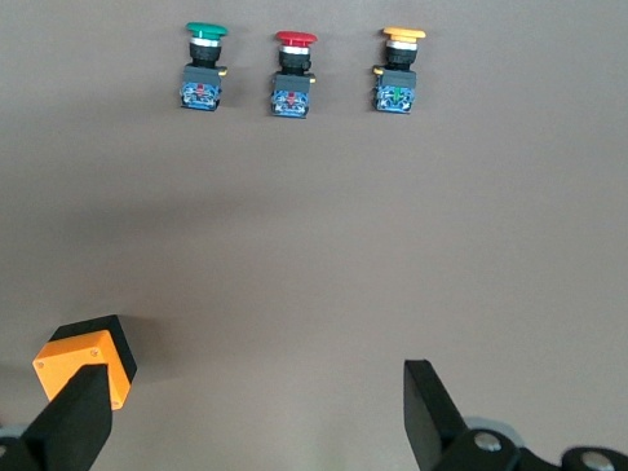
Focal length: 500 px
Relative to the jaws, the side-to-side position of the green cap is 6.5 centimeters to the left.
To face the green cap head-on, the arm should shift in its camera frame up.
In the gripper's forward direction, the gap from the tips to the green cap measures 30.4 centimeters.
